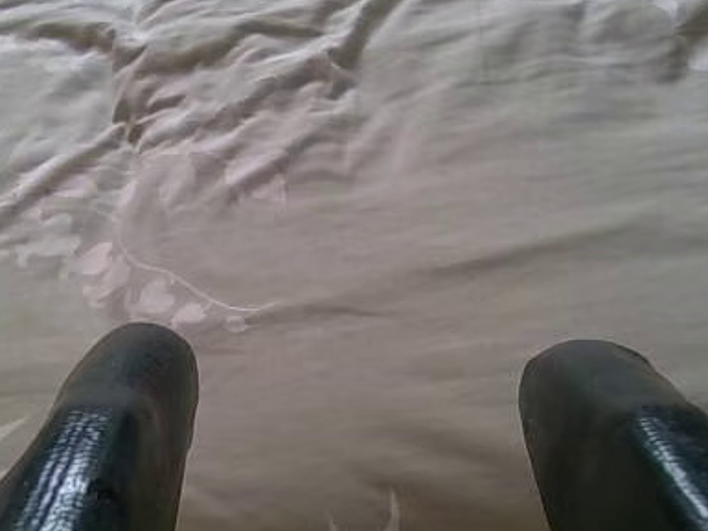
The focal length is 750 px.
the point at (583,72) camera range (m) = 0.41
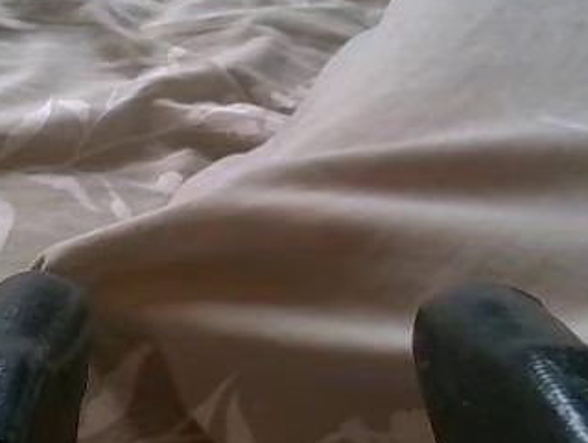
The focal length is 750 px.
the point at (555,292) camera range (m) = 0.22
